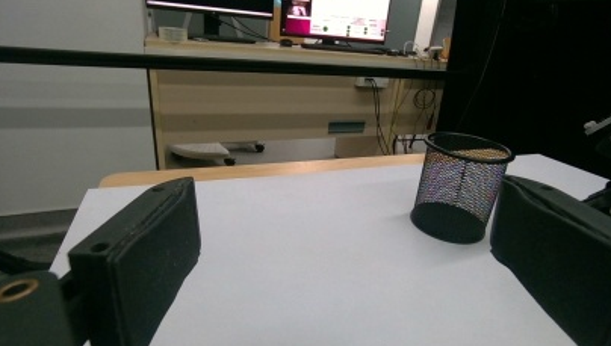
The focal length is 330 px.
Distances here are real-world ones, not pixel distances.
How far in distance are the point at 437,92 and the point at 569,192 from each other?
1.398 metres

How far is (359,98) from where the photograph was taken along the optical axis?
1637mm

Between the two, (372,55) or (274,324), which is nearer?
(274,324)

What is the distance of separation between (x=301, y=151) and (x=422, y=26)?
12.023 ft

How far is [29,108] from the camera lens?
1150 millimetres

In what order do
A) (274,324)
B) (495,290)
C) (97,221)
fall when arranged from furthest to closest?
(97,221)
(495,290)
(274,324)

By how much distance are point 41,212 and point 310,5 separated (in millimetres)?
1537

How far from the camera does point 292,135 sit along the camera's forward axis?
63.35 inches

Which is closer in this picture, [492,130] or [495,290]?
[495,290]

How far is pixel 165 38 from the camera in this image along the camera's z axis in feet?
4.142

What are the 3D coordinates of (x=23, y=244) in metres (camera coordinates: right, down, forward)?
(-1.101, 0.277, 1.284)

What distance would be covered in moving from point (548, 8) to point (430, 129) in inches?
29.34

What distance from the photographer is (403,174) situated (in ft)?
1.699

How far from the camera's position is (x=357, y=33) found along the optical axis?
1806 millimetres

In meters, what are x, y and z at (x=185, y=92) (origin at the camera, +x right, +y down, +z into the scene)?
(-0.497, -0.332, 1.352)

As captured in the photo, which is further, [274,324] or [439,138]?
[439,138]

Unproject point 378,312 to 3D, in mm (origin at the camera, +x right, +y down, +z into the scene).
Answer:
(56, 105, 247)

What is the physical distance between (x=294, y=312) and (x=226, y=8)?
1686 millimetres

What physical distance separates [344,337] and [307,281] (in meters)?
0.059

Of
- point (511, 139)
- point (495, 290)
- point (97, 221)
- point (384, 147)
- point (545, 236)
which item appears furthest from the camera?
point (384, 147)

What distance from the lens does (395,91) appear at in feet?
5.537

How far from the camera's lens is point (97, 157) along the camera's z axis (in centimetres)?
128.9

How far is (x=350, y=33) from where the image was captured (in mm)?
1796
